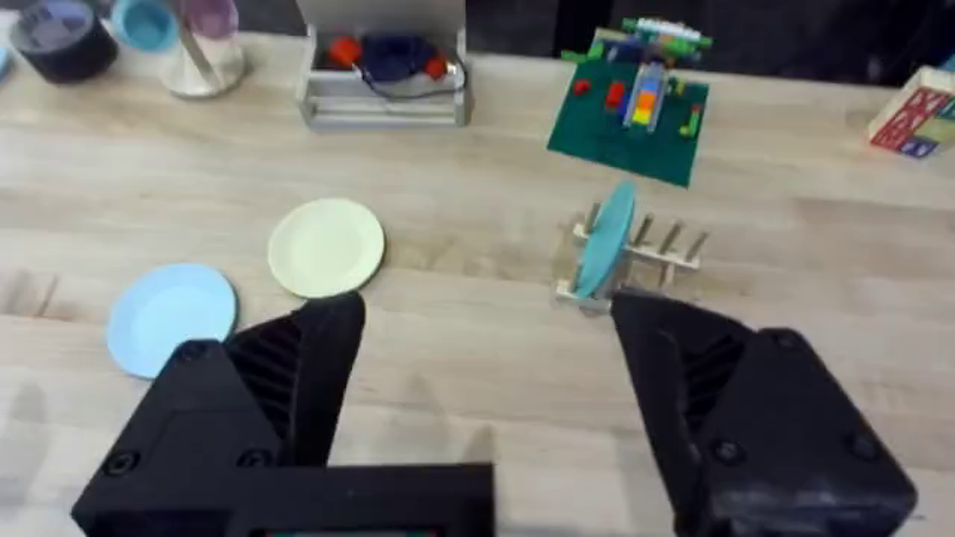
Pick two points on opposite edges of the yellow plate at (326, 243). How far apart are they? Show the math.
Actual size ≈ 11.5 cm
Edge pixels: (268, 261), (383, 233)
Size in the image = √((383 - 268)² + (261 - 233)²) = 118 px
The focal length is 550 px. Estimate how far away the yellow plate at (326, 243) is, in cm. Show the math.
Distance from the camera = focal length × actual size / size in the image = 550 × 11.5 / 118 = 53.6 cm
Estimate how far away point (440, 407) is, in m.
0.482
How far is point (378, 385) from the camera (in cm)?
49.0
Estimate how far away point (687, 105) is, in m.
0.644
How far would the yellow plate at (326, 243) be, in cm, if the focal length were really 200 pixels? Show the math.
Distance from the camera = focal length × actual size / size in the image = 200 × 11.5 / 118 = 19.5 cm
